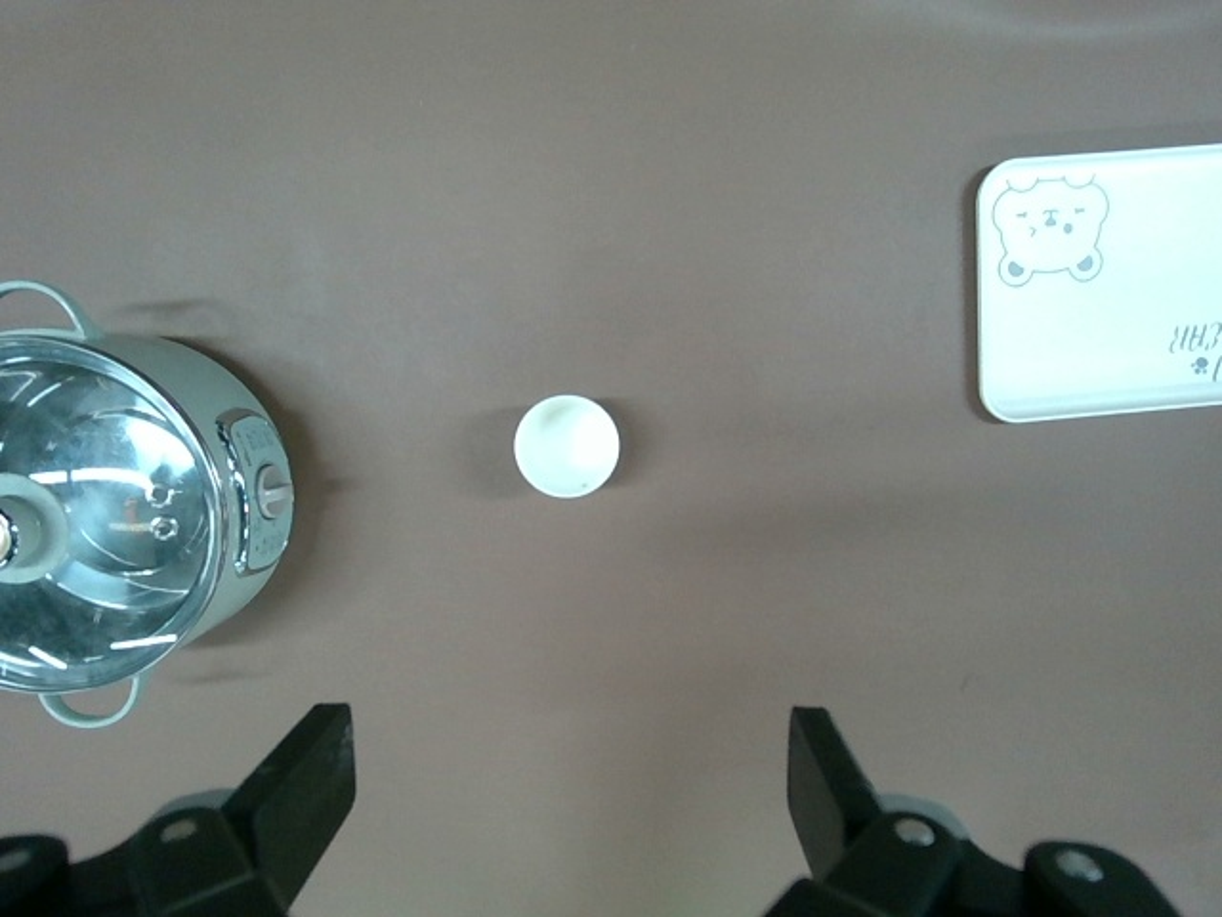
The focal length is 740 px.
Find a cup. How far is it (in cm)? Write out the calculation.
Position in the image: (568, 446)
Opposite edges: (514, 447), (619, 447)
Size in pixels = 619 - 514 = 105 px
Physical size ~ 7.8 cm
Distance = focal length * physical size / size in pixels = 740 * 7.8 / 105 = 55.0 cm
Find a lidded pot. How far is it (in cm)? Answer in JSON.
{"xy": [115, 505], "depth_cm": 53.7}
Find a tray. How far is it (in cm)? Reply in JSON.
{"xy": [1108, 287], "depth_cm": 63.7}
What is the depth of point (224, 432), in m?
0.510
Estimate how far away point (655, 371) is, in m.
0.628
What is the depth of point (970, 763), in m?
0.691
